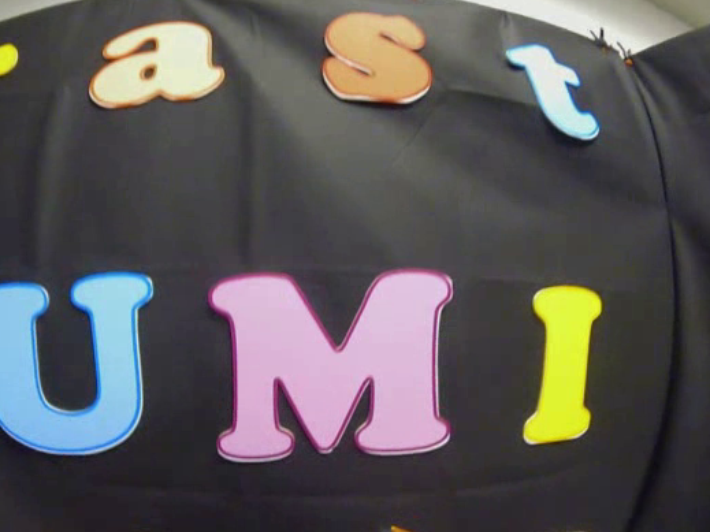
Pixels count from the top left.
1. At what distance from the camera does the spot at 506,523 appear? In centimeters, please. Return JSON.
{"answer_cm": 59.0}
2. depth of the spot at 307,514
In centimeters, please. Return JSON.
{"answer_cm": 54.8}
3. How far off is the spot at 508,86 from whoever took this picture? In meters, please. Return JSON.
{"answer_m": 0.758}
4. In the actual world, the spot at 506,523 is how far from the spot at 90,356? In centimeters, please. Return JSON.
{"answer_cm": 74.5}
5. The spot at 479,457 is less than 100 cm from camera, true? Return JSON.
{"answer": true}
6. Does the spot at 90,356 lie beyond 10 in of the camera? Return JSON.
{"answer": true}
